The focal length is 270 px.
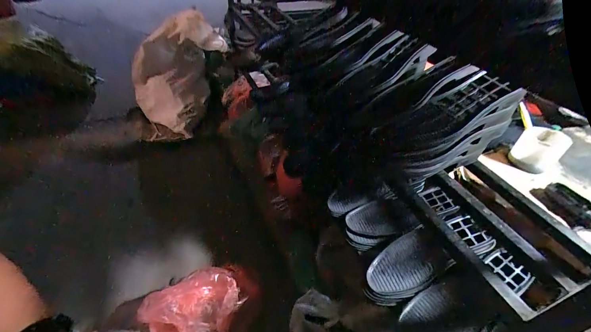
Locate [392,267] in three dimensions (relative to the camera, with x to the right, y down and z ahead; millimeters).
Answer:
(197, 205, 550)

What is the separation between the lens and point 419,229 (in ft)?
1.90

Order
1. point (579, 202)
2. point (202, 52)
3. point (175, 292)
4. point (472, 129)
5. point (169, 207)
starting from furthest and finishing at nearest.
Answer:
point (202, 52) > point (169, 207) > point (175, 292) > point (579, 202) > point (472, 129)

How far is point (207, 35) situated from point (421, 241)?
1069 mm

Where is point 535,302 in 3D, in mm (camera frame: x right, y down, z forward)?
(424, 241, 479)

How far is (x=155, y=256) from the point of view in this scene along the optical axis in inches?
33.70

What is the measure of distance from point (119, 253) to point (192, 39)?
2.825ft

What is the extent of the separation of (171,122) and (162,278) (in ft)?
2.40

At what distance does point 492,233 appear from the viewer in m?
0.54

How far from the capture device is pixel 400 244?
22.27 inches

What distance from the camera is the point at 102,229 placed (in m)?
0.81

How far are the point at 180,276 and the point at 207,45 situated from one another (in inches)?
35.63

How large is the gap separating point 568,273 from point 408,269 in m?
0.25

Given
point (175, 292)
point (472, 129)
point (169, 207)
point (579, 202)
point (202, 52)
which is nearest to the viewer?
point (472, 129)

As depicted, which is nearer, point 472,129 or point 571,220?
point 472,129

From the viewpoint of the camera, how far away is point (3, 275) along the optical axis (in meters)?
0.31

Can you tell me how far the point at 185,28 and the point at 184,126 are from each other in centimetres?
43.3

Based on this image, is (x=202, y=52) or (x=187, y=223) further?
(x=202, y=52)

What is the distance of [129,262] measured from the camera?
0.84 metres

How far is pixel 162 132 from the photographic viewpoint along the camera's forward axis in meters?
1.35

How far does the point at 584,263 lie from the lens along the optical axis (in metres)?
0.44

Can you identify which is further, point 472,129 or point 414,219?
point 414,219

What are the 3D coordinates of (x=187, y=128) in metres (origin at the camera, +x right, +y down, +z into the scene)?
(-0.520, -0.182, 1.301)
